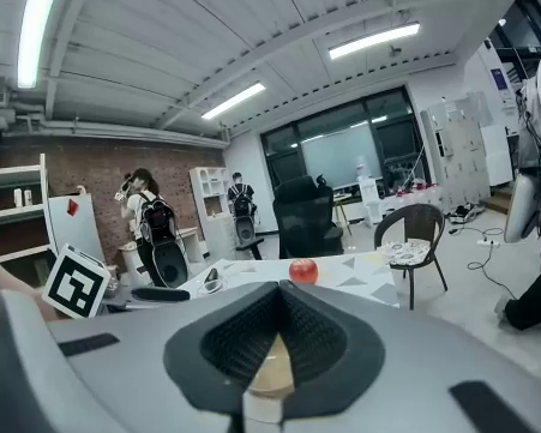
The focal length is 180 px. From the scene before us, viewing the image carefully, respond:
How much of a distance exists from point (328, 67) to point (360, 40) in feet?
3.815

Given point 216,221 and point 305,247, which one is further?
point 216,221

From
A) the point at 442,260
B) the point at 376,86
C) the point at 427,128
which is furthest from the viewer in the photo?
the point at 376,86

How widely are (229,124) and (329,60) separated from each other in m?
2.697

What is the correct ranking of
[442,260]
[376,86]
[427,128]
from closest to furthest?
[442,260]
[427,128]
[376,86]

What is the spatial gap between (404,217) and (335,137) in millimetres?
3032

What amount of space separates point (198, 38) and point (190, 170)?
8.717 ft

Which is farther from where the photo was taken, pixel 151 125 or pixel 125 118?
pixel 151 125

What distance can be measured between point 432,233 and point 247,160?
4.106 metres

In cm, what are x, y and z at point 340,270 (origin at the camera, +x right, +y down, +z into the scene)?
(20.4, 16.3, 51.3)

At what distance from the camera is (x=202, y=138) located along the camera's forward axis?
358.3cm

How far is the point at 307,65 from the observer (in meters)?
2.290

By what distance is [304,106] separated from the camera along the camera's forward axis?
3.409 metres

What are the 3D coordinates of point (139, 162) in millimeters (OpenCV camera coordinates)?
(-2397, -920, 2819)

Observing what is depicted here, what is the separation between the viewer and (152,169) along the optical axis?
3.036 meters

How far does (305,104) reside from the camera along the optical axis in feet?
11.123

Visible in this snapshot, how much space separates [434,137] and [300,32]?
2666mm

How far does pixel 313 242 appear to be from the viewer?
134.6 cm

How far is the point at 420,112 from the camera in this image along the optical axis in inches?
95.38

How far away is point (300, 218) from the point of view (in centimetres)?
138.7

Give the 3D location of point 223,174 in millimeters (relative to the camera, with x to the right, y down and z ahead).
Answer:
(-1148, -1008, 4265)

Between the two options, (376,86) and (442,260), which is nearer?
(442,260)

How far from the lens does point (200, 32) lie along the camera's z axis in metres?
1.335
